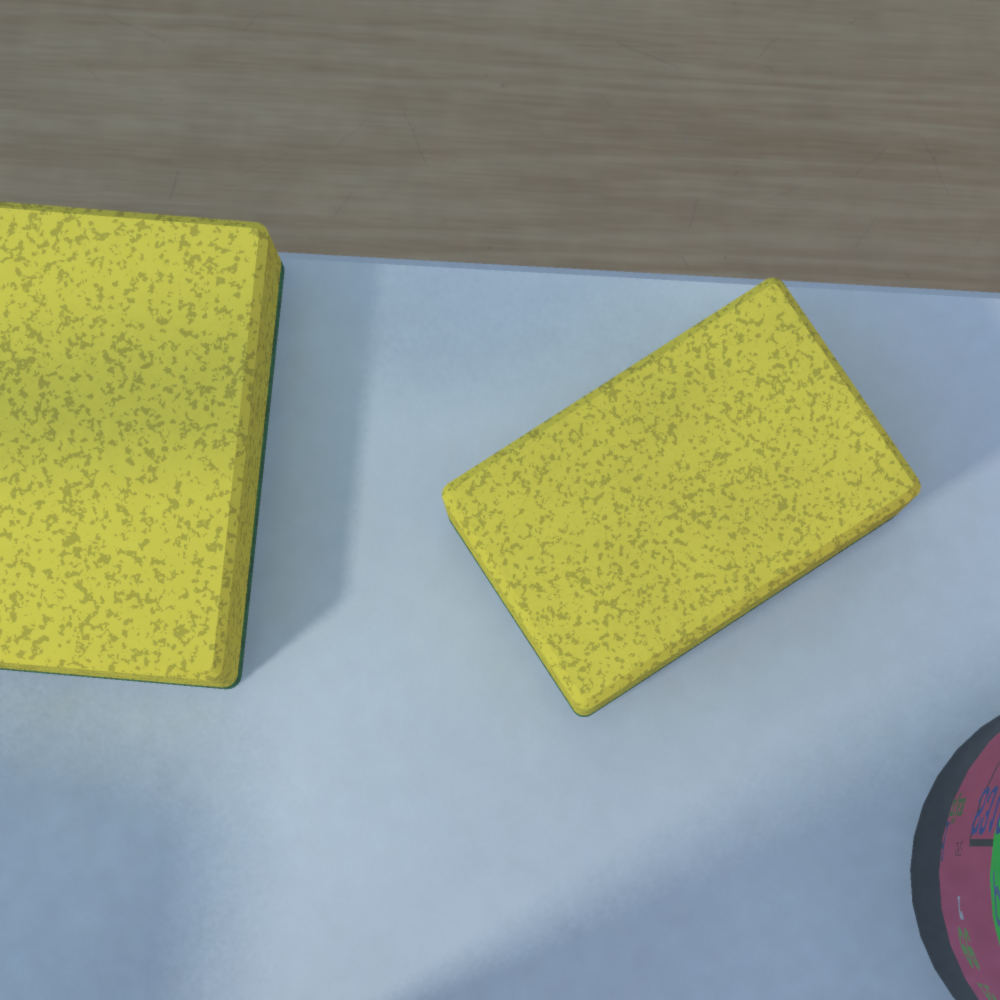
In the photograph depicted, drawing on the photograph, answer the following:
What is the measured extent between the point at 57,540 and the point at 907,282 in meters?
0.798

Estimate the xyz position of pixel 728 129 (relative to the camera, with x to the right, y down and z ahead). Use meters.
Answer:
(0.126, -0.204, 1.236)

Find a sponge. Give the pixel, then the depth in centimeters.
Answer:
(679,496), 49.8 centimeters

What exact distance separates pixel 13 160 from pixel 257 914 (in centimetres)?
80.4

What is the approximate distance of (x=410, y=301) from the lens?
54.3 centimetres

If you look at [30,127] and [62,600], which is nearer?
[62,600]

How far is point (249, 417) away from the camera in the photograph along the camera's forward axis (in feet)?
1.663

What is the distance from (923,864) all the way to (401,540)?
14.2 centimetres

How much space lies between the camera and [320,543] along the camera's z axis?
534mm

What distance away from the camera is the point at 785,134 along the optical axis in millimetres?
1235

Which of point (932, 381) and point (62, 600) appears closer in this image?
point (62, 600)

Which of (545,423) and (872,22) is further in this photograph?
(872,22)

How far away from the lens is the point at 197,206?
1236 millimetres

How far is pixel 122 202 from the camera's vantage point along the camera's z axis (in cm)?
123.8

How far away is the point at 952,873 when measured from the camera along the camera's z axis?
464 millimetres

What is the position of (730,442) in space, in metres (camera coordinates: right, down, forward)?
(0.051, -0.013, 0.499)

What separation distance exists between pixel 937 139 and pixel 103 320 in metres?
0.811

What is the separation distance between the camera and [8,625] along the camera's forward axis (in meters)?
0.499
